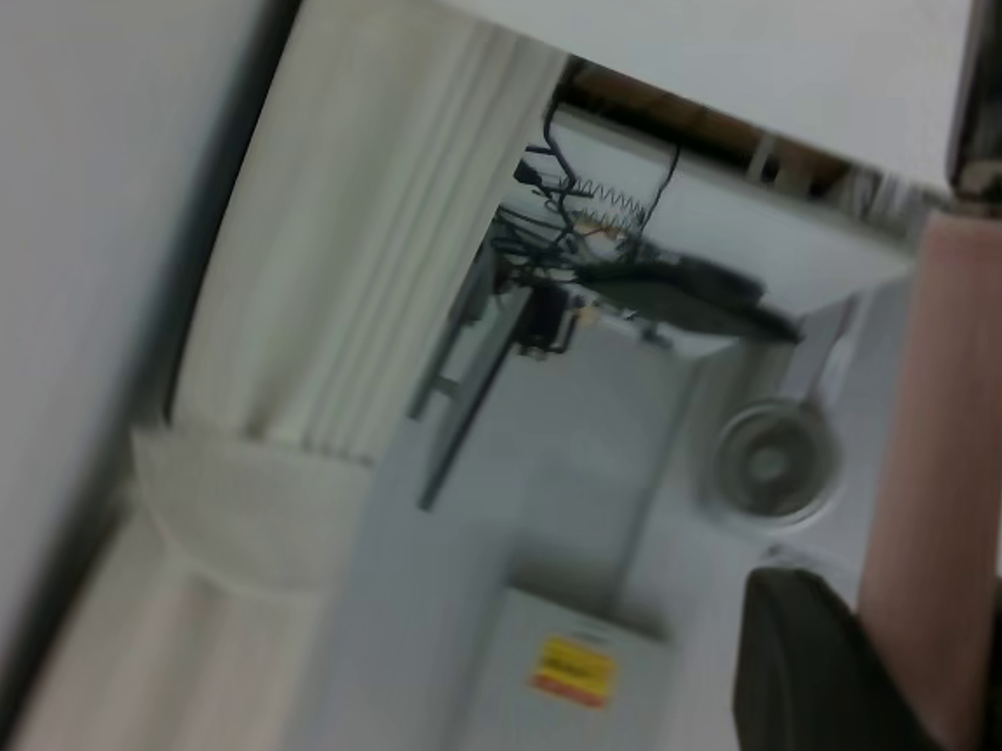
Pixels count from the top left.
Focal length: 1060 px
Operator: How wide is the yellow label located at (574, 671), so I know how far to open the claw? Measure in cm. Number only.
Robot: 18.9
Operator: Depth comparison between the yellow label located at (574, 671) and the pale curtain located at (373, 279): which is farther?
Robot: yellow label
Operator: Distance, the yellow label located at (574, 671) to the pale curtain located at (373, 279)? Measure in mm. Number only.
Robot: 2090
